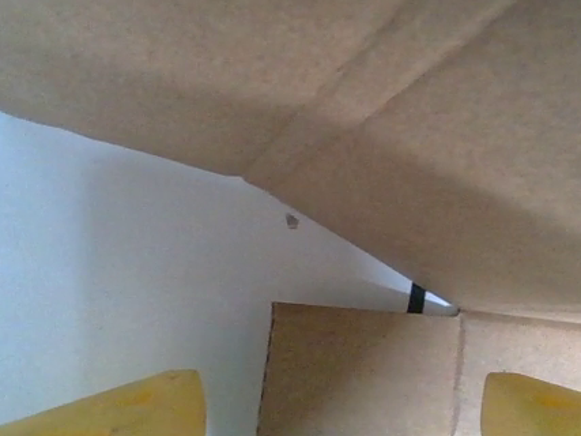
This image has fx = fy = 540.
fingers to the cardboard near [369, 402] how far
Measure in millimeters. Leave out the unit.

24

